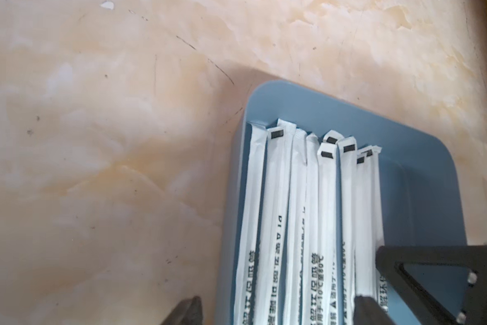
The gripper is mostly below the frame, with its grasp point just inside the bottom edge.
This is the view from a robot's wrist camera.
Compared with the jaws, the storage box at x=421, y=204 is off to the right.
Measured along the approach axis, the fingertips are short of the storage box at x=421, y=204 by 13.2cm.
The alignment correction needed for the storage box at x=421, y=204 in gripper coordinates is 12.6cm right and 5.6cm down.
